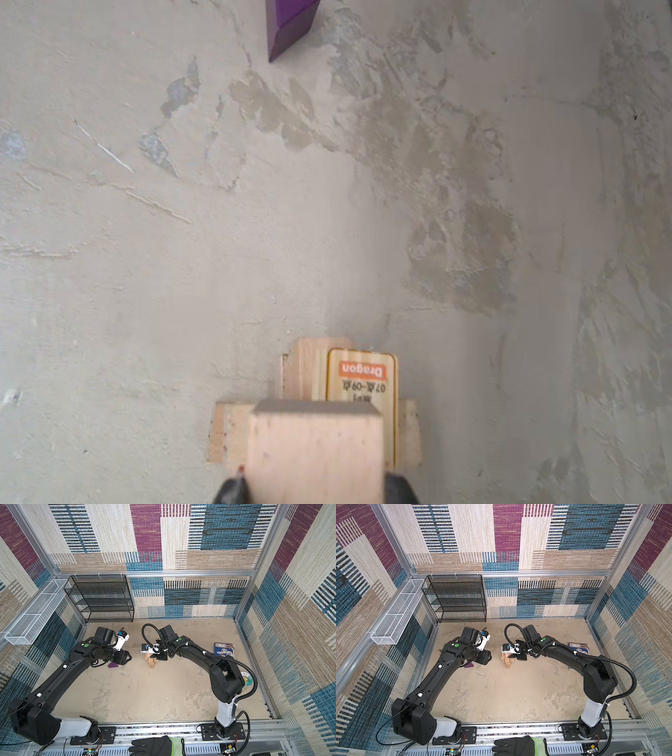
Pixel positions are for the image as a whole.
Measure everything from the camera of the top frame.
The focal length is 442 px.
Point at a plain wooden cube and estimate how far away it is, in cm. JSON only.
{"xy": [315, 485], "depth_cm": 9.0}
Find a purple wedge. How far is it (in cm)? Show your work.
Pixel: (289, 4)
Endpoints: (265, 4), (320, 2)
Size in pixels = √((320 - 265)² + (4 - 2)²) = 55 px
Real size ≈ 3.3 cm
Distance from the camera = focal length × real size / size in pixels = 442 × 3.3 / 55 = 26.5 cm
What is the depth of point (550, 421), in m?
0.278
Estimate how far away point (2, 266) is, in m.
0.209
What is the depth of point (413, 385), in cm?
25.6
